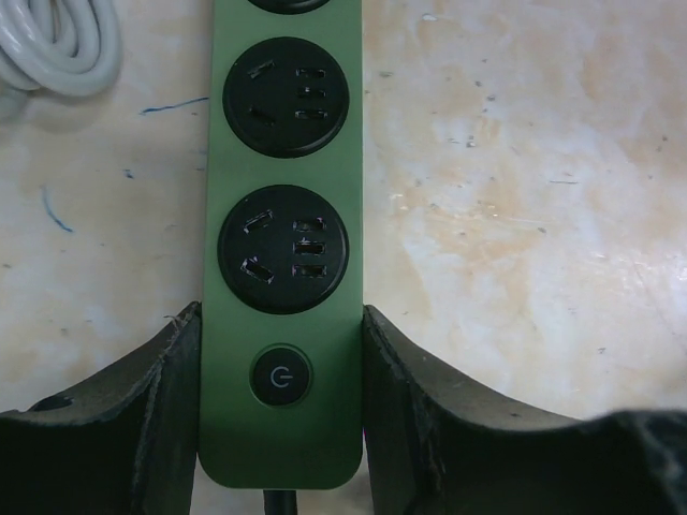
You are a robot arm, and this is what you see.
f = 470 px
[request] Sweeping a ruler's edge top-to-bottom across the picture, which object does it meet first, the plug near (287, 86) or the green power strip?
[reply] The plug.
[request] With pixel rows counted downward from the top edge, which has the larger row number, the plug or the green power strip?
[reply] The green power strip.
